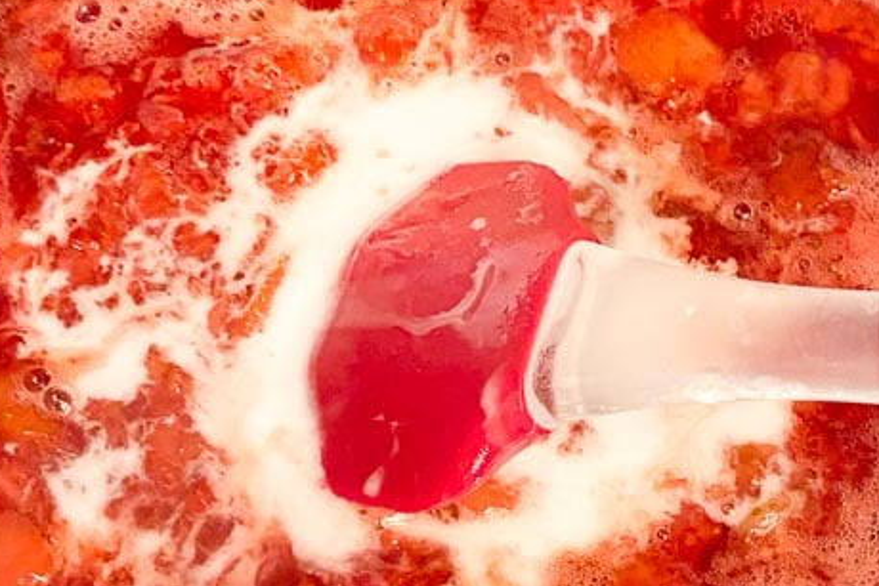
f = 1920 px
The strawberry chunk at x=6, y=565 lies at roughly 28.8 cm from the camera.
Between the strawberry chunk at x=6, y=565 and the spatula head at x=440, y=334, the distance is 7.4 cm.
